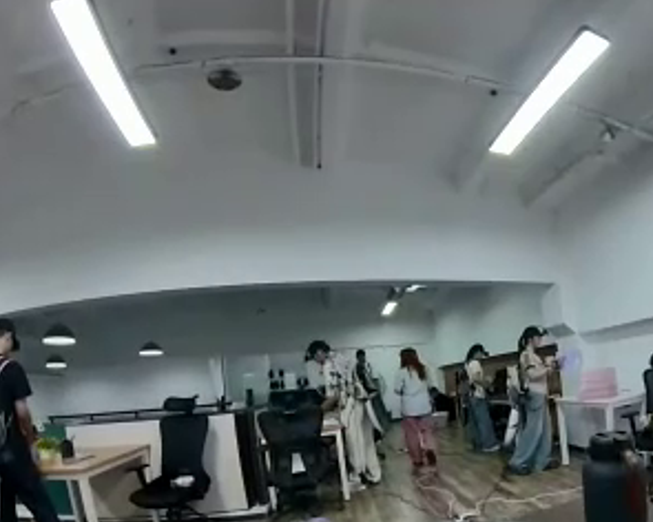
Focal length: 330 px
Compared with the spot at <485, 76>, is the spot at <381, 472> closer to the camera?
no
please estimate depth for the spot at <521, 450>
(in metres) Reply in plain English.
Approximately 2.54m.
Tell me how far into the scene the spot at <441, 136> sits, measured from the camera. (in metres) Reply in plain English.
That's 3.23m.
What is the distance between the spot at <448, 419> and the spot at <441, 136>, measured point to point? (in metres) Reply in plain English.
About 5.18m, straight-line.
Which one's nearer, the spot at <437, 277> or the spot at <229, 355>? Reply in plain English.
The spot at <437, 277> is closest.
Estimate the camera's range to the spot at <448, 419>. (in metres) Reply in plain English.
It's about 5.76m away.
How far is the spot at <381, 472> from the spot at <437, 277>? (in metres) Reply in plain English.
Somewhere around 2.46m.
